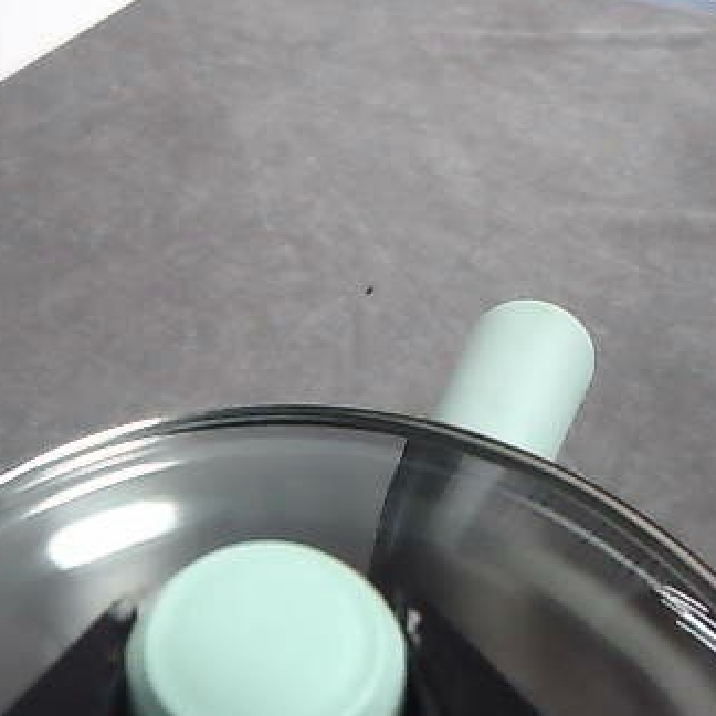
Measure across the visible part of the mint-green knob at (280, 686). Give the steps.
True size ≈ 2.7 cm
Opposite edges: (129, 686), (403, 686)
Size in the image = 403 − 129 = 274 px
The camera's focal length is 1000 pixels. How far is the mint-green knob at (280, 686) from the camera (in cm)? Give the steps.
Distance from the camera = focal length × true size / size in the image = 1000 × 2.7 / 274 = 9.9 cm
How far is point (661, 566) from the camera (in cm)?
16.4
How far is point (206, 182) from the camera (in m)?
0.523
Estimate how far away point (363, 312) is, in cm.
44.2
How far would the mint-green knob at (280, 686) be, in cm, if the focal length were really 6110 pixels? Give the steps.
Distance from the camera = focal length × true size / size in the image = 6110 × 2.7 / 274 = 60.2 cm
